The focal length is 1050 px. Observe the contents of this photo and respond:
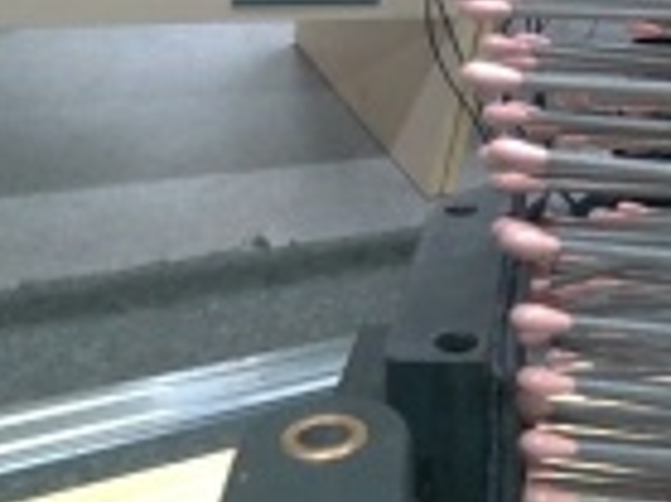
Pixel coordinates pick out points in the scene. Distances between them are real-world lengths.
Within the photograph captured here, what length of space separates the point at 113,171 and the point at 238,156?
0.645 ft

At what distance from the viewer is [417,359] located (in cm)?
8.1

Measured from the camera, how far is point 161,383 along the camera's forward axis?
53.11 inches

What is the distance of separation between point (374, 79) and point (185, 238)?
0.48 metres

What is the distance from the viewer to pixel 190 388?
135.0 cm

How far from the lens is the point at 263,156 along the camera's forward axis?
1.78 metres

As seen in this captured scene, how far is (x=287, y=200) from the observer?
5.528 ft

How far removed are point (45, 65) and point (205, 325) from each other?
2.331ft

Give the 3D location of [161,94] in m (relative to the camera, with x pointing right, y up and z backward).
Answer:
(-0.287, 0.272, -1.894)

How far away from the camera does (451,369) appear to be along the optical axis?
0.08 meters

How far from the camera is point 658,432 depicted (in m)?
0.08

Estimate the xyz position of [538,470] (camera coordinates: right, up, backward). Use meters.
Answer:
(0.017, -0.019, -0.088)

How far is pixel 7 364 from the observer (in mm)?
1343

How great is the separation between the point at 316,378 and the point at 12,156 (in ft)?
2.02

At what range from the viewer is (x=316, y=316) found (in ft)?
4.85

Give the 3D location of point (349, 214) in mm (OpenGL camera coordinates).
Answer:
(29, 57, -1675)
